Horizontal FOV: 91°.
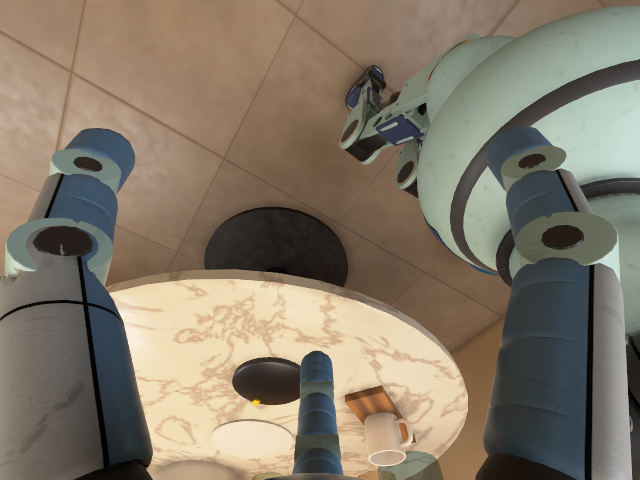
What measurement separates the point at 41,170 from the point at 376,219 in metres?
1.386

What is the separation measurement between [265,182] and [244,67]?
42.0 centimetres

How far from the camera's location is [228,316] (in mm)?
617

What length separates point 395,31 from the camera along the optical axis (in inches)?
39.44

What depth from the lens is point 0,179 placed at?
1264 millimetres

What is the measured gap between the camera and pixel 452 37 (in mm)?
1014

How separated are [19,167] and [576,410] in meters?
1.739

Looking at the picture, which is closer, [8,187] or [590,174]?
[590,174]

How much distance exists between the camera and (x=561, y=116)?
0.286 m

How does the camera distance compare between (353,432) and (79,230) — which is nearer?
(79,230)

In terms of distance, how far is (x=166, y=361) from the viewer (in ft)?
2.286

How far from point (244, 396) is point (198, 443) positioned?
13.26 inches

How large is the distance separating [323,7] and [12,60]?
103.4cm

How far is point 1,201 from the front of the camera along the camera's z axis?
51.98 inches

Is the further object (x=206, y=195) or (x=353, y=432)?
(x=206, y=195)

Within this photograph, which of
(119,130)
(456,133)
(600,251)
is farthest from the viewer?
(119,130)

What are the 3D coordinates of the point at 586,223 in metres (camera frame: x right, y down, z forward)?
(0.057, -0.004, 0.067)

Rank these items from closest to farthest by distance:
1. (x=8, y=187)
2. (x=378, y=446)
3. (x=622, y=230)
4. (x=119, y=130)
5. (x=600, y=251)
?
(x=600, y=251) < (x=622, y=230) < (x=378, y=446) < (x=119, y=130) < (x=8, y=187)

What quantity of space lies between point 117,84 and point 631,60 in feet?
4.311

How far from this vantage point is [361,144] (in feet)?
2.537

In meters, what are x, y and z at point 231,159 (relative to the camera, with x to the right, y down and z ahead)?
(-0.350, -0.318, 1.234)

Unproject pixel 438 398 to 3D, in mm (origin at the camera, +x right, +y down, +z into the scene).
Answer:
(306, 409, 807)

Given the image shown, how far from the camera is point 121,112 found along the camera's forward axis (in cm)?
112.7
